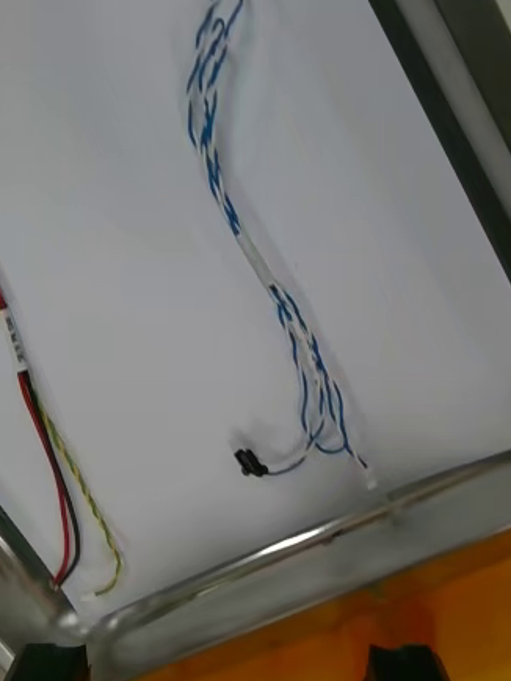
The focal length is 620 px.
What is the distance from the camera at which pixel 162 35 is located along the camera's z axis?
0.186 metres

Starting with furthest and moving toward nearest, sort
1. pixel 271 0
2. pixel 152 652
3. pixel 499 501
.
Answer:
pixel 152 652 → pixel 499 501 → pixel 271 0

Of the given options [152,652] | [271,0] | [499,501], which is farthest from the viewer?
[152,652]

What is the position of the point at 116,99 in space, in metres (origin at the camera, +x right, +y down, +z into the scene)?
(-0.043, -0.075, 0.193)

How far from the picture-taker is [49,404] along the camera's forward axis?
230mm

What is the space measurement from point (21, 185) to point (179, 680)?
0.192m

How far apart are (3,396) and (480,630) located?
0.186 meters

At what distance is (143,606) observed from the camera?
25.3 cm

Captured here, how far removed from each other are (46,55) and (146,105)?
0.035 m

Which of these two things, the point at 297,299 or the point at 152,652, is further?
the point at 152,652

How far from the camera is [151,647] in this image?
0.238 metres

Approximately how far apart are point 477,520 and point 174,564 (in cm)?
11.9

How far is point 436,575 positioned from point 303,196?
13.4cm

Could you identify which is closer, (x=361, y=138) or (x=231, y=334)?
(x=361, y=138)

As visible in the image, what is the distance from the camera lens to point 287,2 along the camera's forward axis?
180 mm

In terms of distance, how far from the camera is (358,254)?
20.1cm

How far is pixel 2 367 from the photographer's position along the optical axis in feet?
0.746

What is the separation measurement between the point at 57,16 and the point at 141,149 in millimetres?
46

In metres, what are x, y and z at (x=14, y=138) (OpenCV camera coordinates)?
(-0.079, -0.066, 0.200)

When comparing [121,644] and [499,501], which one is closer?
[499,501]

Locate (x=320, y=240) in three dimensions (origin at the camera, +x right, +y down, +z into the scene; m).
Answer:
(0.021, -0.032, 0.200)

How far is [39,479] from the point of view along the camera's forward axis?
0.792 ft

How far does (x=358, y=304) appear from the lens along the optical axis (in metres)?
0.206
